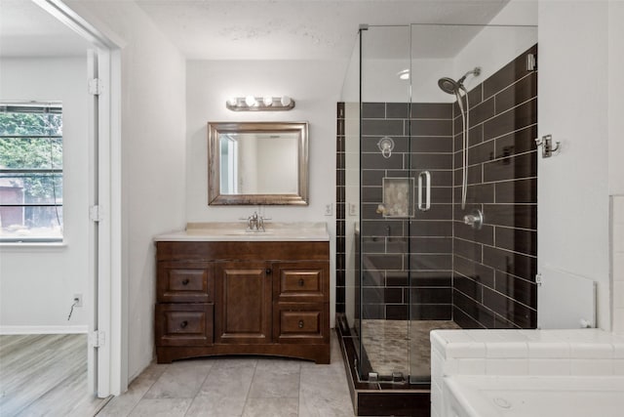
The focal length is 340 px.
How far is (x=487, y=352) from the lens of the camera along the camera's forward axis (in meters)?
1.09

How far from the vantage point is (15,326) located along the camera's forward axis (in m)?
2.96

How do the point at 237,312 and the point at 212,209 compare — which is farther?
the point at 212,209

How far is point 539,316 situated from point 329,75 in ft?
7.82

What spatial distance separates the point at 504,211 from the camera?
6.17 feet

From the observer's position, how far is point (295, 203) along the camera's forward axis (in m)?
3.02

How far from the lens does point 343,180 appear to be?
117 inches

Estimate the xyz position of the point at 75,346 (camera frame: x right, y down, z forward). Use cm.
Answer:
(-185, 108, 269)

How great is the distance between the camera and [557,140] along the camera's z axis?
1.54 meters

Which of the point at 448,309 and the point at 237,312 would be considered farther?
the point at 237,312

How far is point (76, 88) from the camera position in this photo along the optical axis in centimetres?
296

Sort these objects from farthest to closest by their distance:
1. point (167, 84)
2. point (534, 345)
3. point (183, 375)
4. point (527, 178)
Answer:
1. point (167, 84)
2. point (183, 375)
3. point (527, 178)
4. point (534, 345)

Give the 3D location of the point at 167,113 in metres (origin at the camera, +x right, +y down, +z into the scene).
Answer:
(-1.12, -0.73, 2.65)

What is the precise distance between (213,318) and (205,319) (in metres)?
0.05

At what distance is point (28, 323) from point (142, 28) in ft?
8.68

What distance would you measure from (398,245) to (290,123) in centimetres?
156

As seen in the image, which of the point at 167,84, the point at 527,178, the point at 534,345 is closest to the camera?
the point at 534,345

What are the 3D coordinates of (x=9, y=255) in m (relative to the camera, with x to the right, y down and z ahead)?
(-2.59, 0.40, 2.94)

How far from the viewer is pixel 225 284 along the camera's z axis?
7.93 feet

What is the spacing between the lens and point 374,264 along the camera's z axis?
2053 millimetres

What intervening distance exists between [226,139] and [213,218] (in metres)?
0.71

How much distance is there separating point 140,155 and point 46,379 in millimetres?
1521

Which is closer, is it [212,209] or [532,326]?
[532,326]
